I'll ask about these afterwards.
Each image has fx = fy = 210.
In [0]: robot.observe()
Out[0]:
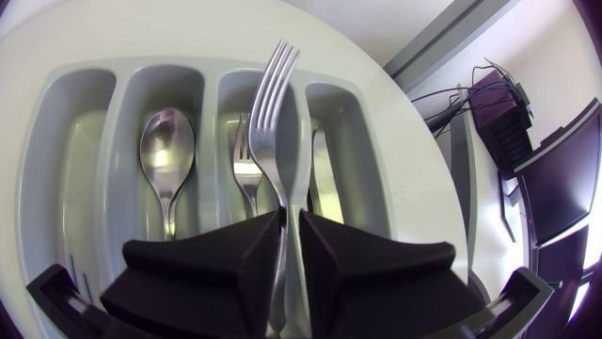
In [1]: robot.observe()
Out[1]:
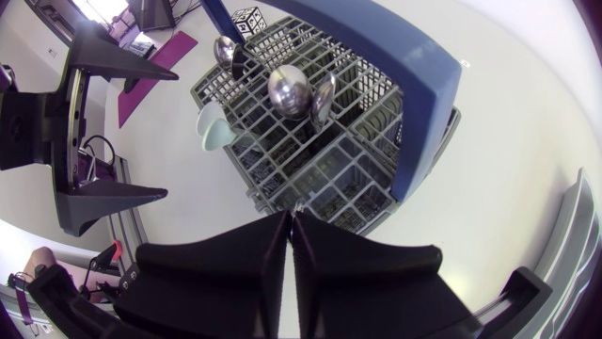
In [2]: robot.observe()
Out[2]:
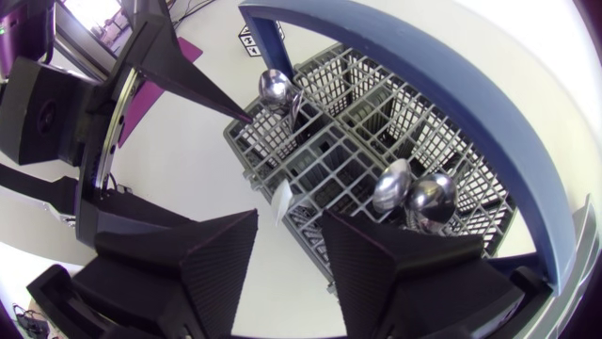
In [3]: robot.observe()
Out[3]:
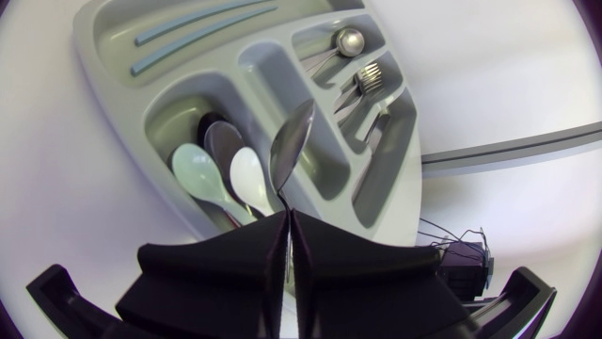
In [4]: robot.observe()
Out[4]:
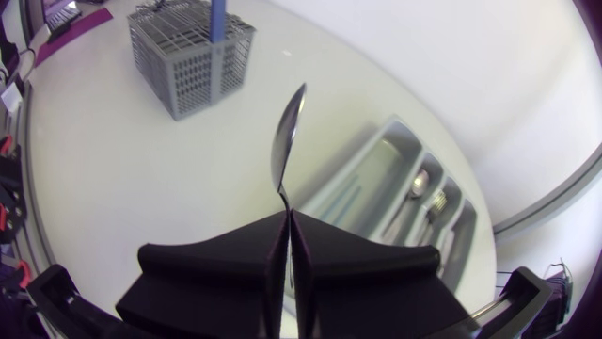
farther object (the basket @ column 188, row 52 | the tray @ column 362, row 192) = the tray
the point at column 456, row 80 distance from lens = 46.6 cm
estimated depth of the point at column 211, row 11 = 19.6 cm
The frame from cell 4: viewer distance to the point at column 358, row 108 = 43.5 cm
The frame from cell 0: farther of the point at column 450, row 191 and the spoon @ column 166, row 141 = the point at column 450, row 191
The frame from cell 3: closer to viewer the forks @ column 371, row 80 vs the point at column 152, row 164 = the point at column 152, row 164
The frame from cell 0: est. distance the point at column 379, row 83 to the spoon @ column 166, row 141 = 32.3 cm
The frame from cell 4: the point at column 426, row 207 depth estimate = 30.7 cm
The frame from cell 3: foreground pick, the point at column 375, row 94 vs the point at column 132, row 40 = the point at column 132, row 40
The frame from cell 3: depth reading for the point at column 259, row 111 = 12.4 cm
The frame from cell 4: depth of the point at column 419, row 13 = 42.4 cm
